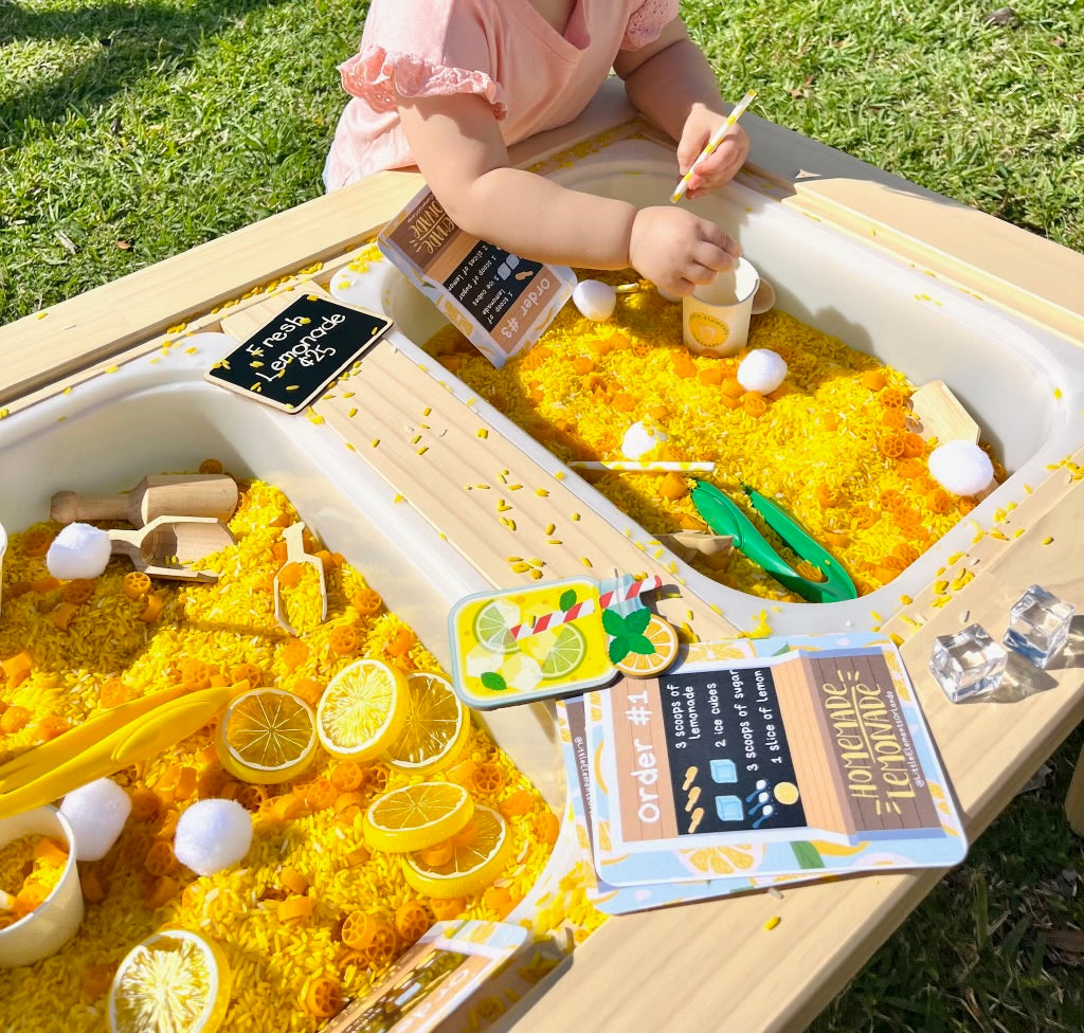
the sensory bin near (734, 431) depth: 0.999 m
distance camera to pixel (772, 477): 0.975 m
pixel (666, 163) camera distance: 1.108 m
distance camera to the green tongs near (765, 551): 0.906 m
